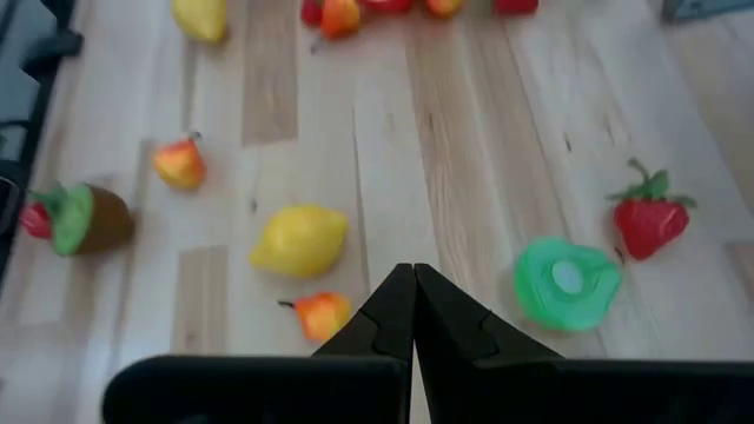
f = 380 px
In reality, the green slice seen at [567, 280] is 5.2 centimetres wide.
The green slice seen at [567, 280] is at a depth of 19.5 centimetres.
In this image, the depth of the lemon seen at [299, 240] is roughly 21.6 centimetres.
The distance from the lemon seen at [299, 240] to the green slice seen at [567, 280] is 14.4 centimetres.
